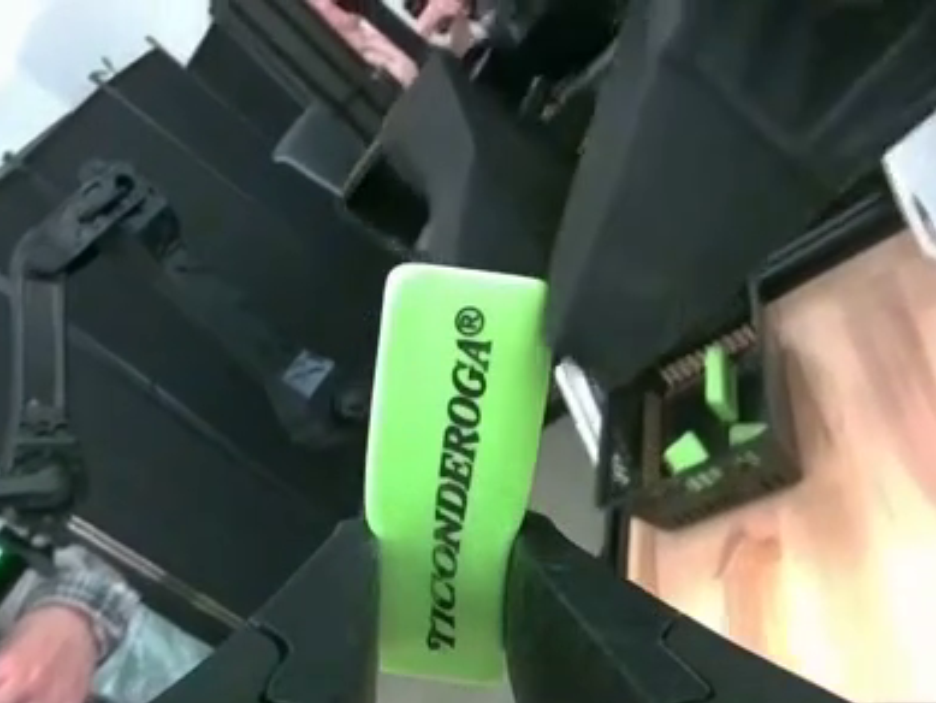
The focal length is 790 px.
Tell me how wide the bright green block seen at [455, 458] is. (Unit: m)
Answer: Approx. 0.020 m.
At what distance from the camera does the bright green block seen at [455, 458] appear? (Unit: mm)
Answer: Approx. 95 mm.
